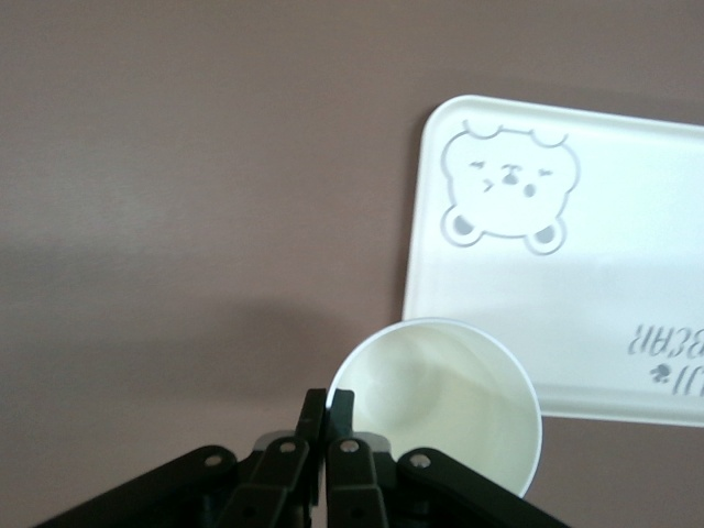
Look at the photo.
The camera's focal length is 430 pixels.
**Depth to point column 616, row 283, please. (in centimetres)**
31.9

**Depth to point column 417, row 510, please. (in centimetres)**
10.8

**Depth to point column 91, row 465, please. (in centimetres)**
30.0

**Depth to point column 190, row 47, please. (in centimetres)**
28.9

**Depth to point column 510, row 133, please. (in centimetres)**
30.6

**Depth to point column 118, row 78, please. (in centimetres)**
28.7

